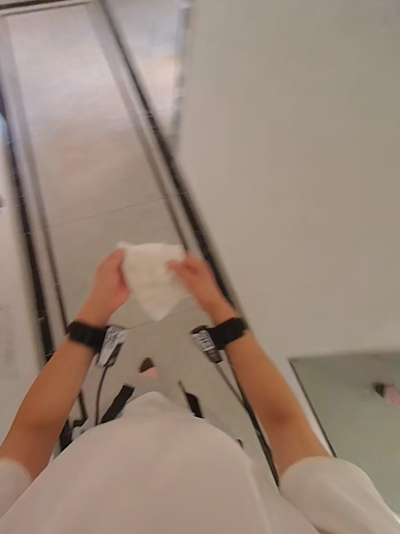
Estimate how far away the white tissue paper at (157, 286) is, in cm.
48.4
